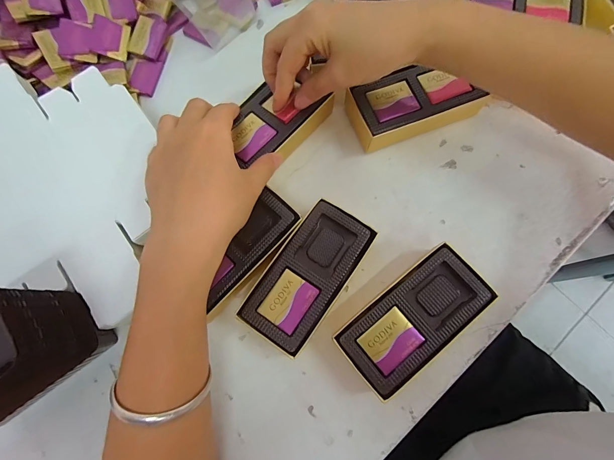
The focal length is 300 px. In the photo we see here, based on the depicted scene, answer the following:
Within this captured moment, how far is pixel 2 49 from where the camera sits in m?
0.28

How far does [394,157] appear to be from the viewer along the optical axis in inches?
11.05

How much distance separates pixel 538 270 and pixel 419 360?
0.14m

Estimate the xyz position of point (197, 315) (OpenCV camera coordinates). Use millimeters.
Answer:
(-65, 51, 178)

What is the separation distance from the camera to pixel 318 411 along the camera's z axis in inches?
9.20

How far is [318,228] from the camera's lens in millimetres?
243

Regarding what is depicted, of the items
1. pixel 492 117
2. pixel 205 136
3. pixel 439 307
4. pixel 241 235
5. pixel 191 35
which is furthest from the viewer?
pixel 191 35

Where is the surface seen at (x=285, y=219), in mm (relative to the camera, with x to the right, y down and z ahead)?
(-18, -9, 240)

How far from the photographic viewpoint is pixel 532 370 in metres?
0.37

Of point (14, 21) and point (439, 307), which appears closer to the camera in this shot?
point (439, 307)

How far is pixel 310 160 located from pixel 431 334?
7.03 inches

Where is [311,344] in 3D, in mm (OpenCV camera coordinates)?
(4, 94, 244)

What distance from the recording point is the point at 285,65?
22.7cm

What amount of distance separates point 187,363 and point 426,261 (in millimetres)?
179

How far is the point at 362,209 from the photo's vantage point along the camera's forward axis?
273mm

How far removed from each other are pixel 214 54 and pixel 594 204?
1.287 ft

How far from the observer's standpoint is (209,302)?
21.9 cm

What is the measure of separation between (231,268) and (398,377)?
145 mm

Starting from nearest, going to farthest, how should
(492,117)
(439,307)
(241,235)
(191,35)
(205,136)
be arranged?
1. (205,136)
2. (439,307)
3. (241,235)
4. (492,117)
5. (191,35)

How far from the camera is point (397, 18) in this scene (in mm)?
192

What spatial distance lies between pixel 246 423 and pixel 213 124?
0.23 m

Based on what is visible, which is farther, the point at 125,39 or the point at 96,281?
the point at 125,39

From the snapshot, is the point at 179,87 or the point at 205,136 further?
the point at 179,87
